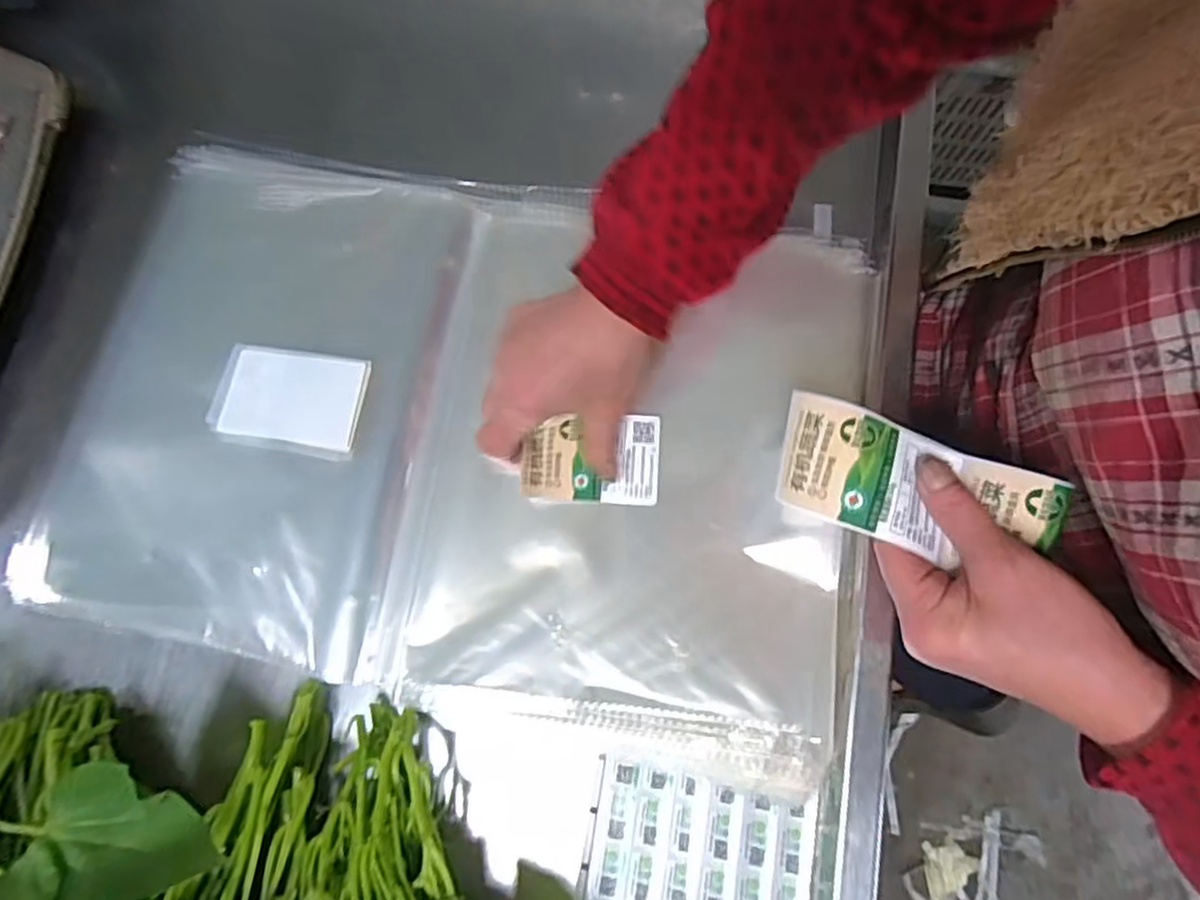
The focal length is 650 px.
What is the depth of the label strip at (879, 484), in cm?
31.8
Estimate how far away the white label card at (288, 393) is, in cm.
42.0
